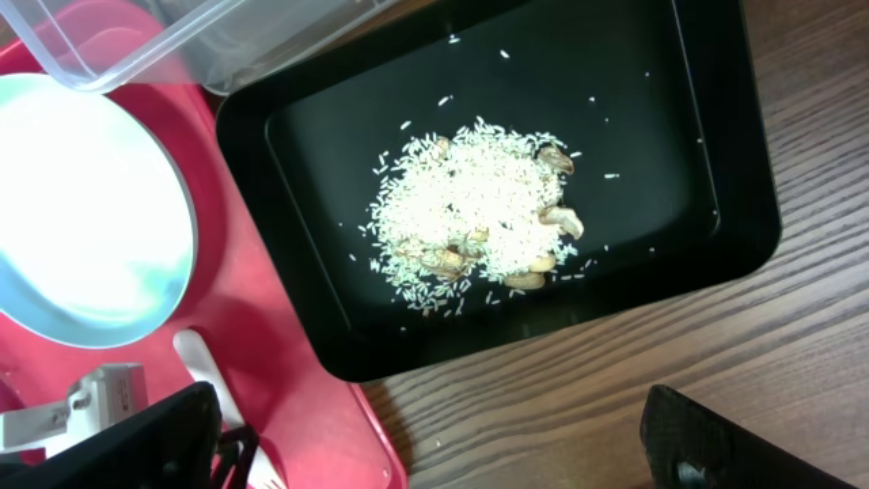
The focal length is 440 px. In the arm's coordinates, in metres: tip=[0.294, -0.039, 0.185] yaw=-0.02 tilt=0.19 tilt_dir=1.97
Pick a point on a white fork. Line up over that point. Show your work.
White fork: at (192, 348)
Spot straight below the gripper: (456, 225)
Offset right in the picture: about -0.191 m
Offset up in the picture: about -0.097 m
Picture right, in the arm's axes = (cos(yaw), sin(yaw)) = (cos(-0.02), sin(-0.02)) = (1.000, -0.020)
Picture up, in the arm's axes = (-sin(yaw), cos(yaw)) = (0.020, 1.000)
Move = offset right * picture right + offset up * picture up = -0.191 * (1.000, -0.020) + (-0.097) * (0.020, 1.000) = (-0.193, -0.093) m
Target = tip + move = (0.294, -0.039) + (-0.193, -0.093) = (0.101, -0.132) m
Distance to move = sqrt((-0.193)^2 + (-0.093)^2) = 0.214 m
Lined up to begin with (within 0.02 m)? 0.214 >= 0.02, so no
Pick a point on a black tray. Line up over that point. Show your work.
Black tray: at (649, 55)
Spot straight below the gripper: (456, 225)
Offset right in the picture: about 0.106 m
Offset up in the picture: about 0.098 m
Picture right, in the arm's axes = (cos(yaw), sin(yaw)) = (cos(-0.02), sin(-0.02)) = (1.000, -0.020)
Picture up, in the arm's axes = (-sin(yaw), cos(yaw)) = (0.020, 1.000)
Move = offset right * picture right + offset up * picture up = 0.106 * (1.000, -0.020) + 0.098 * (0.020, 1.000) = (0.108, 0.096) m
Target = tip + move = (0.294, -0.039) + (0.108, 0.096) = (0.402, 0.057) m
Distance to move = sqrt(0.108^2 + 0.096^2) = 0.144 m
Lined up to begin with (within 0.02 m)? 0.144 >= 0.02, so no
